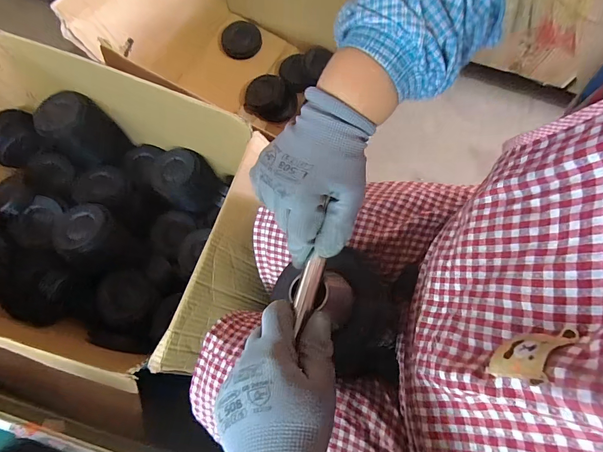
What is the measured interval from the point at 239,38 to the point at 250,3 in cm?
10.0

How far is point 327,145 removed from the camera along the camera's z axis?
0.844ft

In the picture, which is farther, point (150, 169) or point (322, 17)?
point (322, 17)

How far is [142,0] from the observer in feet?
2.777

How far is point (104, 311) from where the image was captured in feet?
2.338

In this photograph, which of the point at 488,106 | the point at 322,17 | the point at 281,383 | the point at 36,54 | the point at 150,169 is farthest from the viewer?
the point at 488,106

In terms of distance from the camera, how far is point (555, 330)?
0.635ft

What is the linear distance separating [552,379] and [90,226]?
78.1 centimetres

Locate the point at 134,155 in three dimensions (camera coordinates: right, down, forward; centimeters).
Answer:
(-43.1, -18.1, 86.6)

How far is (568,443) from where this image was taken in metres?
0.168

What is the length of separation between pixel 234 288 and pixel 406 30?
46.5 centimetres

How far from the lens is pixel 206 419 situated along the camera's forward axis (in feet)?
1.237

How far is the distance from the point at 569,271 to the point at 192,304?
459 millimetres

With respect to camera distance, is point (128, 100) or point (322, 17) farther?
point (322, 17)

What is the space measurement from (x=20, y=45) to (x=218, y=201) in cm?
48.5

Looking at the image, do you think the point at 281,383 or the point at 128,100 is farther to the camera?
the point at 128,100

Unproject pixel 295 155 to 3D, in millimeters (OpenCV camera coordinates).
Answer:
(-5, -55, 264)

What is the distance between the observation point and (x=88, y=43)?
0.765m

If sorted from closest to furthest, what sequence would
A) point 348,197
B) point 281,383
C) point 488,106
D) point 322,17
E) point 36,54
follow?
point 281,383 < point 348,197 < point 36,54 < point 322,17 < point 488,106

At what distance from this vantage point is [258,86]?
3.259ft

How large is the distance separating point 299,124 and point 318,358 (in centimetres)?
18.4

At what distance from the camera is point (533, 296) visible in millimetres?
205

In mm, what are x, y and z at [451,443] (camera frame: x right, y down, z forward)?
(101, 147, 226)
